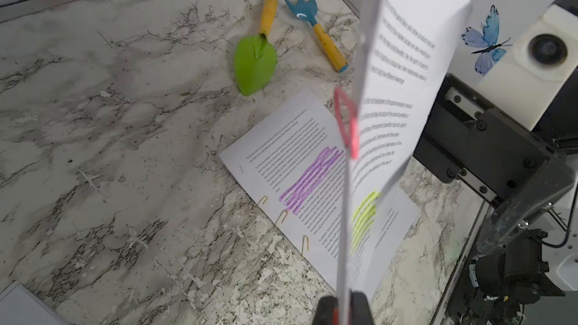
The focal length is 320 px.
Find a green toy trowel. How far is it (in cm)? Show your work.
Location: (256, 55)
Edge pixels: (237, 45), (272, 45)
Apparent size = 272 - 237 = 35 px
Real size ≈ 6.0 cm
Distance from the camera = focal length * real size / apparent size = 320 * 6.0 / 35 = 54.9 cm
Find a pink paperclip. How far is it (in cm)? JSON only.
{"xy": [353, 123], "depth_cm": 8.6}
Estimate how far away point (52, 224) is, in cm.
34.7
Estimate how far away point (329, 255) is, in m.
0.472
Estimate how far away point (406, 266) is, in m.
0.523
